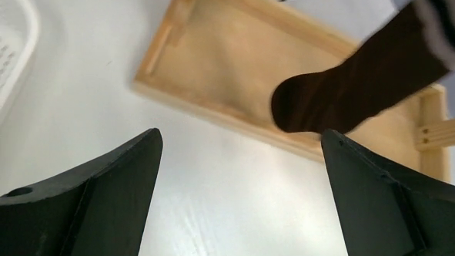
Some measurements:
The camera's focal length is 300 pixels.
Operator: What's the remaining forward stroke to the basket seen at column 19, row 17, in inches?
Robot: 8.5 in
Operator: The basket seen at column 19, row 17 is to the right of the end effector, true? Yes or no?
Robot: no
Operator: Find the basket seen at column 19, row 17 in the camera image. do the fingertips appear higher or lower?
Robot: lower
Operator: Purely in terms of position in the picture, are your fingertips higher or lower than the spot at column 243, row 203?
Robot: higher
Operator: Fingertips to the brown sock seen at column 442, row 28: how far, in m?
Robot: 0.168 m
